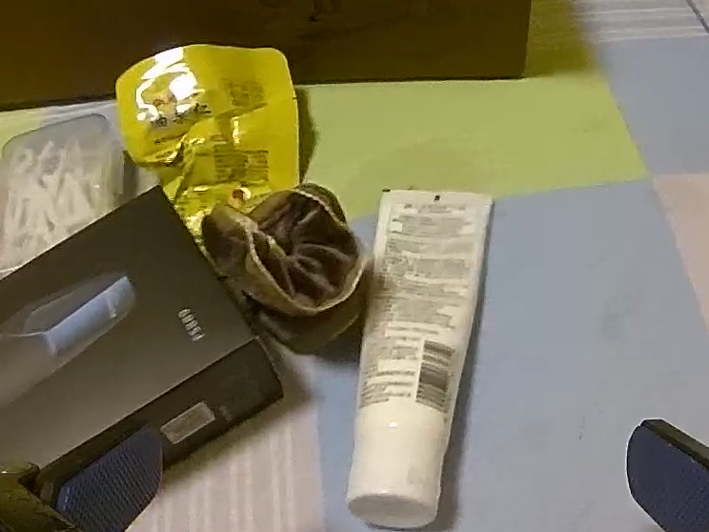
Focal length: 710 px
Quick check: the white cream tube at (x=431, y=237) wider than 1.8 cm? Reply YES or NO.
YES
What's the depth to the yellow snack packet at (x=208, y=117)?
It's 29.9 cm away.
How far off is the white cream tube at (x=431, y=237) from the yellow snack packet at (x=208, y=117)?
11.1 cm
